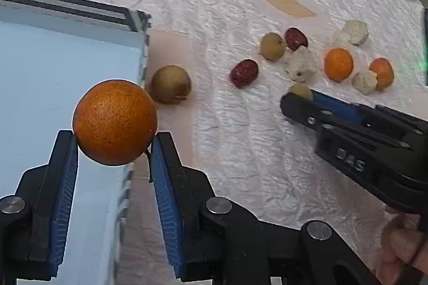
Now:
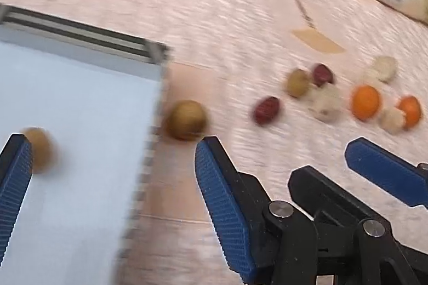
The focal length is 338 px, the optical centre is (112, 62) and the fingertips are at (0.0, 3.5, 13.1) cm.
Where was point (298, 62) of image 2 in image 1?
[272, 27]
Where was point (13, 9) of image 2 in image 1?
out of view
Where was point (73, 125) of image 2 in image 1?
[61, 96]
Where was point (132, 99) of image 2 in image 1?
[115, 66]
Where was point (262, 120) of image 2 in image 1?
[241, 83]
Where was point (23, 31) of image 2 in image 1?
[5, 6]
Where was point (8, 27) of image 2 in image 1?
out of view
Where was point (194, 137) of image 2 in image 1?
[178, 100]
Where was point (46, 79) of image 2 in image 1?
[30, 52]
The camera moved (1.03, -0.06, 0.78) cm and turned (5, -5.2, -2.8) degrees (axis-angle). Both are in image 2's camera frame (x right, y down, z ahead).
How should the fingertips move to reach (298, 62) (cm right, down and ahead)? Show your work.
In image 1: (272, 27)
Lens distortion: too large to triangulate
Depth ≈ 29.7 cm
Right of the camera ≈ 18.3 cm
Down from the camera ≈ 0.0 cm
From the fingertips = (right, down, depth) - fingertips = (18.3, 0.0, 29.7) - (0.0, 3.5, 13.1) = (18.3, -3.5, 16.6) cm
If I closed now, would that point be between the fingertips? no
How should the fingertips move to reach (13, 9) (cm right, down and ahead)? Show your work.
In image 1: out of view, so can't triangulate
Depth ≈ 24.9 cm
Right of the camera ≈ -7.5 cm
Down from the camera ≈ -4.1 cm
From the fingertips = (right, down, depth) - fingertips = (-7.5, -4.1, 24.9) - (0.0, 3.5, 13.1) = (-7.5, -7.6, 11.8) cm
If I closed now, would that point be between the fingertips? no
